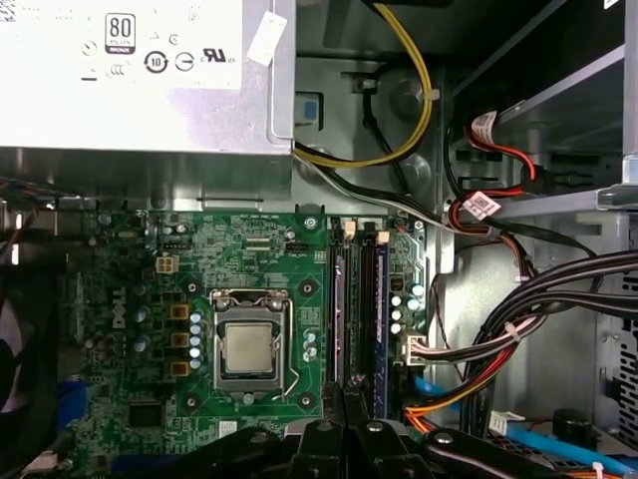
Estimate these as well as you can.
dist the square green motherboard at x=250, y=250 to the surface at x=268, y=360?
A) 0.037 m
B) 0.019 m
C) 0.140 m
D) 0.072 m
D
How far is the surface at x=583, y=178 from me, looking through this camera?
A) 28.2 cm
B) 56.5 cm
A
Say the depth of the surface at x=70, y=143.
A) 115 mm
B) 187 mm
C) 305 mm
A
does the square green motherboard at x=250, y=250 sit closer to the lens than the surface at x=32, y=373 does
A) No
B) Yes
A
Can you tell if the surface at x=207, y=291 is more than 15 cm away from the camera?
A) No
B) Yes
B
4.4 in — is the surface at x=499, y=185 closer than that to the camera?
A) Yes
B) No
B
